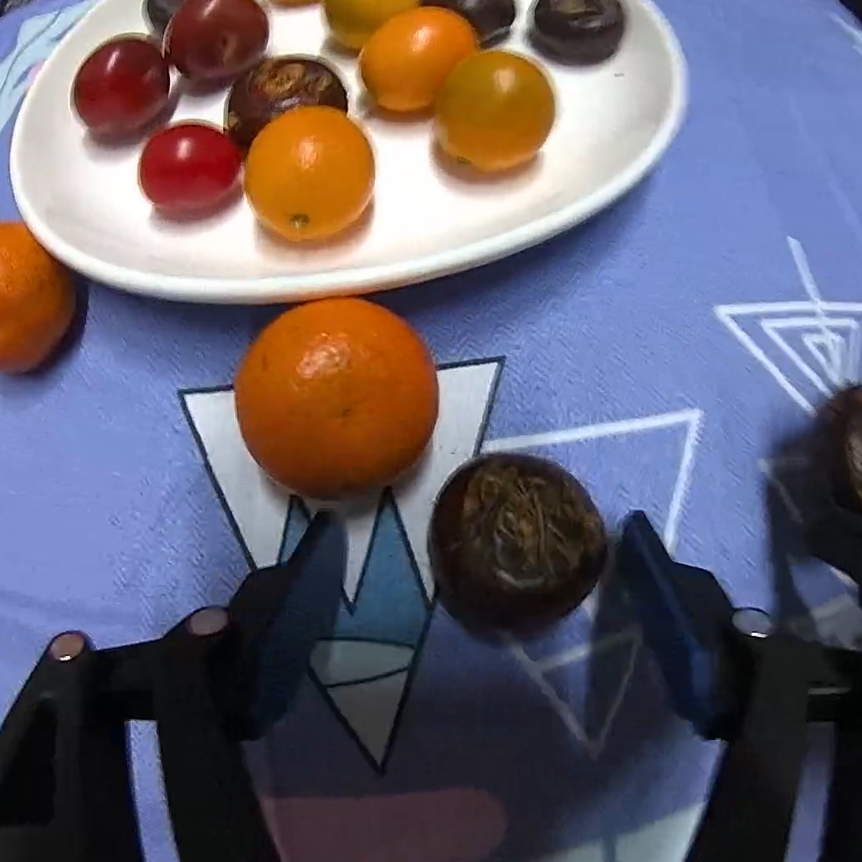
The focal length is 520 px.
If the screen darkens row by row starting at the bottom, which of the round dark fruit at x=578, y=22 or the orange fruit at x=336, y=384 goes dark first?
=> the orange fruit
A crop window starts centred on the image; to move it farther from the round dark fruit at x=578, y=22, should it slide right or left?
=> left
If x runs from the photo's left edge rightward, is the orange fruit at x=336, y=384's x minus the round dark fruit at x=578, y=22's x positive?
=> no
